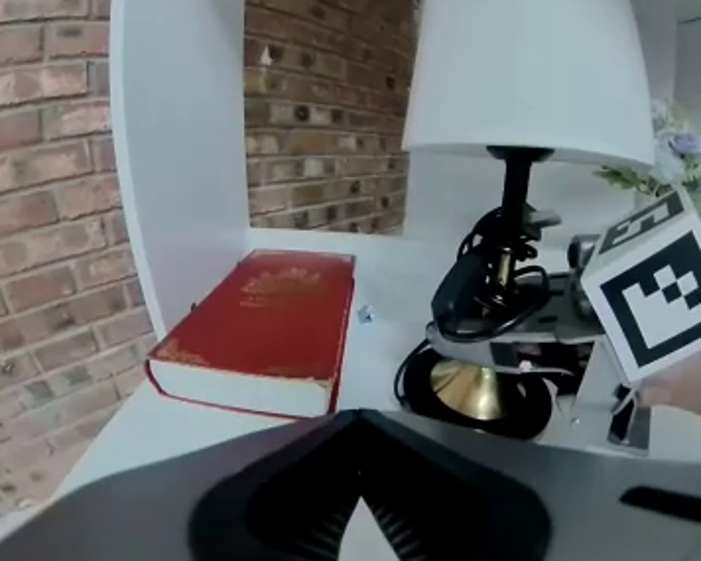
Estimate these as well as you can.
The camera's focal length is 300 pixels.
(1) Say which is more distant from the camera: pixel (239, 239) or pixel (191, 85).
Solution: As for pixel (239, 239) and pixel (191, 85), the farther away is pixel (239, 239).
(2) Say which is more distant from the camera: pixel (254, 311) or pixel (132, 432).
Solution: As for pixel (254, 311) and pixel (132, 432), the farther away is pixel (254, 311).
(3) Say which is more distant from the camera: pixel (205, 69) or pixel (455, 233).
Solution: As for pixel (205, 69) and pixel (455, 233), the farther away is pixel (455, 233).
(4) Give me the direct distance from pixel (392, 382) to pixel (132, 432). Give it in m.
Solution: The 3D distance between pixel (392, 382) and pixel (132, 432) comes to 0.246 m.
(5) Find the real distance, not the image one, between pixel (455, 233) and pixel (254, 311). Give it in m.
Solution: distance from pixel (455, 233) to pixel (254, 311) is roughly 0.751 m
(6) distance from camera to pixel (392, 382) in m?
Solution: Pixel (392, 382) appears at a camera distance of 0.291 m.
